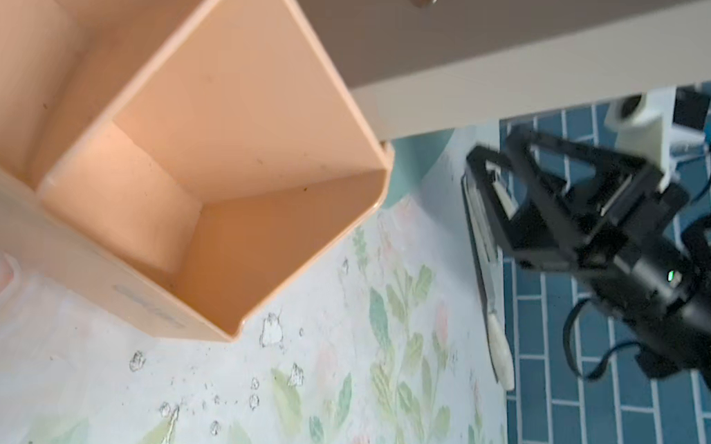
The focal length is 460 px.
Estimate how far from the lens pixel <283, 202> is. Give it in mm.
181 millimetres
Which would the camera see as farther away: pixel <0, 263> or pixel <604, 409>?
pixel <604, 409>
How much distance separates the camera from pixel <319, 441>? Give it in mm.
289 millimetres
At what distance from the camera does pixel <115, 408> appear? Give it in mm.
159 millimetres
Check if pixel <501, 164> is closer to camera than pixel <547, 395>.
yes
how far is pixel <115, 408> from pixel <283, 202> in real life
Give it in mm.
98 millimetres
